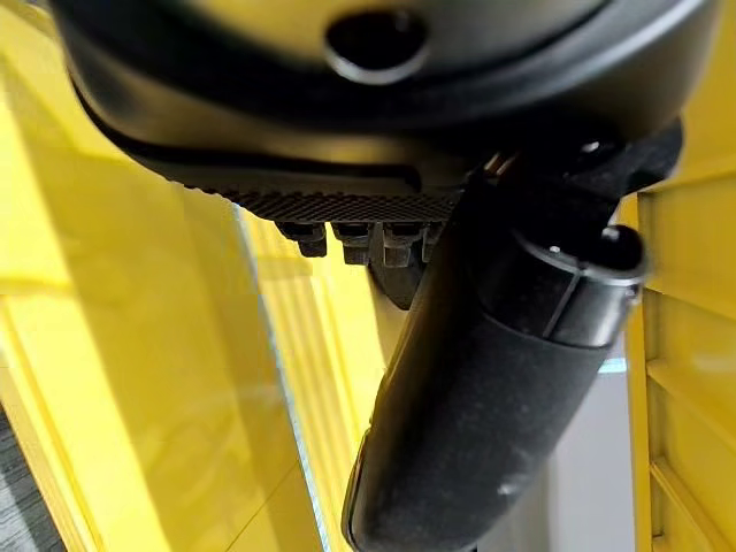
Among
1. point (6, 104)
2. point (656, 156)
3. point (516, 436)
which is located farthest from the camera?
point (6, 104)

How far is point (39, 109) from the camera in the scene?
43.7 centimetres

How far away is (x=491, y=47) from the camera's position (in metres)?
0.045

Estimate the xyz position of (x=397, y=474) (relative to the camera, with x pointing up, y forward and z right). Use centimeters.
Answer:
(-5.0, 9.5, 0.4)

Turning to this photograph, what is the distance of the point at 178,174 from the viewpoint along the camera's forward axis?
66mm

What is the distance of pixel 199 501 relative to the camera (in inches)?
23.20

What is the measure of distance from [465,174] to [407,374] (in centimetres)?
5.0

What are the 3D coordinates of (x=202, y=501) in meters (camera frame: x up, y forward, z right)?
(-0.363, 0.598, -0.310)

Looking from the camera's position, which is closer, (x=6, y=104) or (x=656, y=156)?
(x=656, y=156)

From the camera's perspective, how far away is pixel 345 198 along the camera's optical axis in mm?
81

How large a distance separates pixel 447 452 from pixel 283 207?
7.5 cm

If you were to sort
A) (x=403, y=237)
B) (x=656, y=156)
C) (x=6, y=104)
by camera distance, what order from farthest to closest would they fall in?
(x=6, y=104), (x=403, y=237), (x=656, y=156)

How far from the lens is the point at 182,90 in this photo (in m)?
0.049

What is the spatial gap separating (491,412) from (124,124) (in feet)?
0.297

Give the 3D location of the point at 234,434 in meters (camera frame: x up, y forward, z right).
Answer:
(-0.283, 0.685, -0.294)

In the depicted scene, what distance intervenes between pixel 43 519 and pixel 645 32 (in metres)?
0.864

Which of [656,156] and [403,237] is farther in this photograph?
[403,237]

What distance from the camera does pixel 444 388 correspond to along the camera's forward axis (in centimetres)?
8.2

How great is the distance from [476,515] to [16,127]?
62.0 centimetres

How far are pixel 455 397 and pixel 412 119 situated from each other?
0.060 meters

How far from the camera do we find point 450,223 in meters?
0.079

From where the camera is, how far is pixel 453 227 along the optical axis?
0.256 feet
